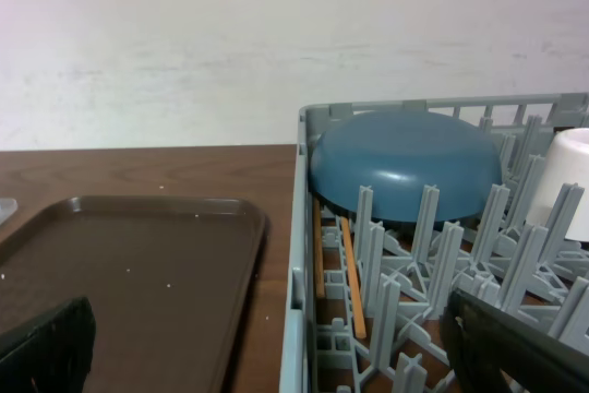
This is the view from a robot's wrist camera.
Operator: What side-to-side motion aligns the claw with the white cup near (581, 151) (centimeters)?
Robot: Should be 27 cm right.
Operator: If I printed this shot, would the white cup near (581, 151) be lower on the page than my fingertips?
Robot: No.
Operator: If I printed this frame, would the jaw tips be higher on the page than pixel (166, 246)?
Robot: No.
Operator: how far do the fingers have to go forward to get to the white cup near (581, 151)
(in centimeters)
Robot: The white cup near (581, 151) is 21 cm ahead.
